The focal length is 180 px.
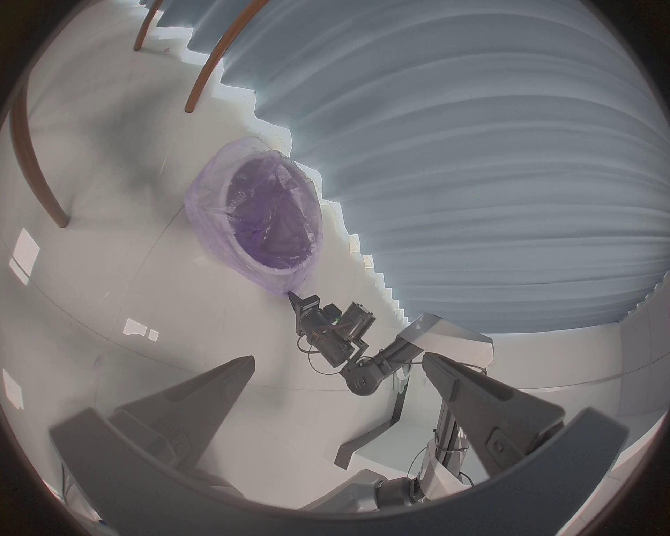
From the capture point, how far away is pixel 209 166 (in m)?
0.210

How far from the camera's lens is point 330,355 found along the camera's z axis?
314 millimetres

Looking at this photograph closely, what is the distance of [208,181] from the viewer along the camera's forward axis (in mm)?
209

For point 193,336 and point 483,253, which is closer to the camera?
point 193,336

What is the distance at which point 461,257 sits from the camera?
32.35 inches

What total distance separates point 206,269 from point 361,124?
57.3 cm

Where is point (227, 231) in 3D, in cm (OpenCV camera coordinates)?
(-15.5, -5.3, 23.1)

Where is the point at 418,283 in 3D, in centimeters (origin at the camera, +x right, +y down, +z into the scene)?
(54.2, 9.2, 112.5)

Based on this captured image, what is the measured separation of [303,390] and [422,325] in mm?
610

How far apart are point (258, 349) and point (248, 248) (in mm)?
379

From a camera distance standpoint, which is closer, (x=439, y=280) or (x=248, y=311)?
(x=248, y=311)

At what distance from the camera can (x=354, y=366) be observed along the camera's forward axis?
0.290 metres

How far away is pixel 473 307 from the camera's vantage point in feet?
3.811

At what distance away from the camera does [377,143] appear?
20.92 inches

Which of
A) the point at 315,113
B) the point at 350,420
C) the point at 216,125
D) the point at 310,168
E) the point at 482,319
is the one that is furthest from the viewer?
the point at 482,319

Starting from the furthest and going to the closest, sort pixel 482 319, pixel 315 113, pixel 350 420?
pixel 482 319 > pixel 350 420 > pixel 315 113

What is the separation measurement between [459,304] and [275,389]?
130.7 centimetres

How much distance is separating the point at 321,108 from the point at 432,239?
0.694 m

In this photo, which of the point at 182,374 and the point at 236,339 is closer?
the point at 182,374

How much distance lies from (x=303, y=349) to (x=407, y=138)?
841 mm

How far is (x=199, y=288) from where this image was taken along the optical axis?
0.379m

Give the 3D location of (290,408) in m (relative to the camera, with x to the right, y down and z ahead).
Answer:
(-0.176, 0.531, 0.576)

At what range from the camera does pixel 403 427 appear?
1503 mm
